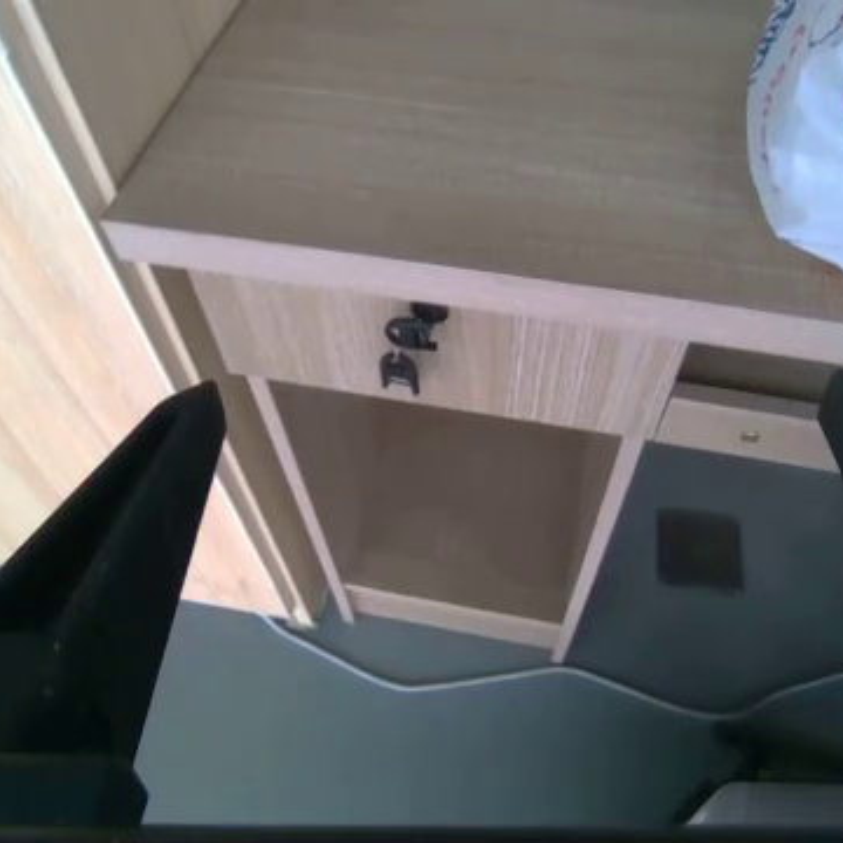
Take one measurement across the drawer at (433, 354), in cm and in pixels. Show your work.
Real size: about 29.3 cm
Edge pixels: (209, 319), (668, 391)
Size in pixels = sqrt((668 - 209)^2 + (391 - 319)^2) = 465 px
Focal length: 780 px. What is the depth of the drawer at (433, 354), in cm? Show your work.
Depth = focal length * real size / size in pixels = 780 * 29.3 / 465 = 49.1 cm
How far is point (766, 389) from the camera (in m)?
0.482
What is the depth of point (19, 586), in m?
0.086
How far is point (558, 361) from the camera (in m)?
0.465
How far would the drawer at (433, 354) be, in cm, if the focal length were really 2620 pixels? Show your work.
Depth = focal length * real size / size in pixels = 2620 * 29.3 / 465 = 165.1 cm
